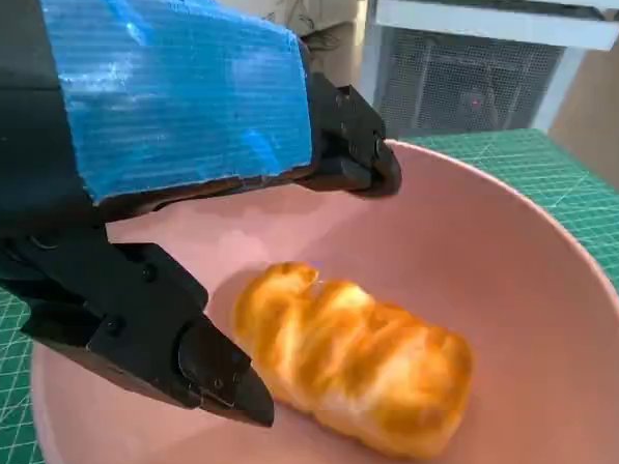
**what is distance of point column 425, row 412 to the camera
Report lengths in mm. Roughly is fine.**
149 mm

**what is distance of point column 117, row 440 to the camera
Report lengths in mm. Roughly is fine.**
126 mm

**what is distance of point column 207, row 242 to the camera
Report lengths in mm. Roughly is fine.**
212 mm

